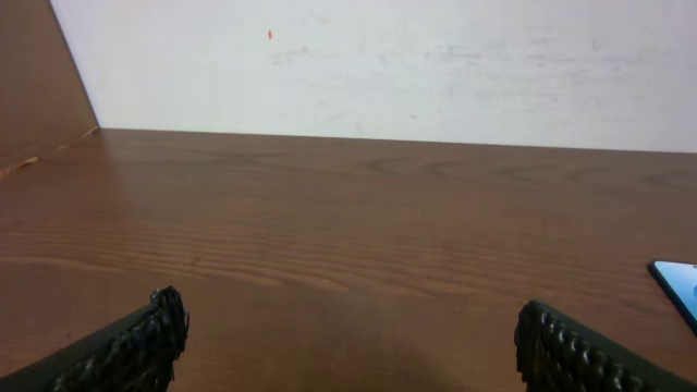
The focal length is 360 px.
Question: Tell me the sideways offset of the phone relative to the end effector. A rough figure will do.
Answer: Right: 30 cm

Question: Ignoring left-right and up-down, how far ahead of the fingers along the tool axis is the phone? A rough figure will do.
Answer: Roughly 19 cm

